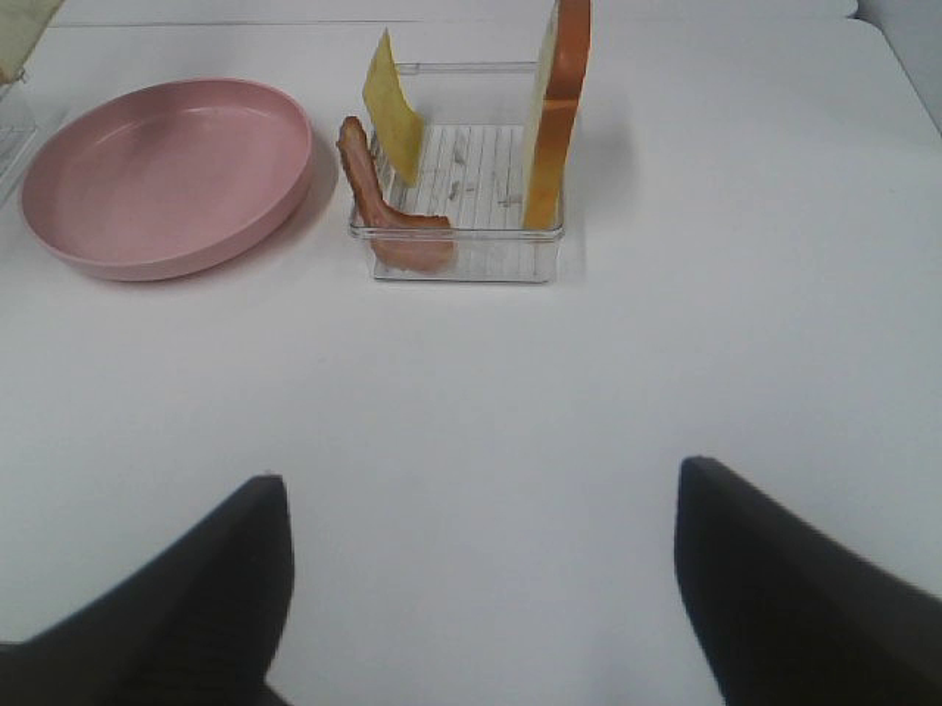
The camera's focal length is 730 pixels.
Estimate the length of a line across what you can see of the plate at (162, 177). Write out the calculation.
Actual size ≈ 19.8 cm
Opposite edges: (27, 223), (313, 138)
Size in pixels = √((313 - 27)² + (223 - 138)²) = 298 px
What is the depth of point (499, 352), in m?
0.439
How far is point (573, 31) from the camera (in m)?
0.410
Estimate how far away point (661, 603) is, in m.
0.339
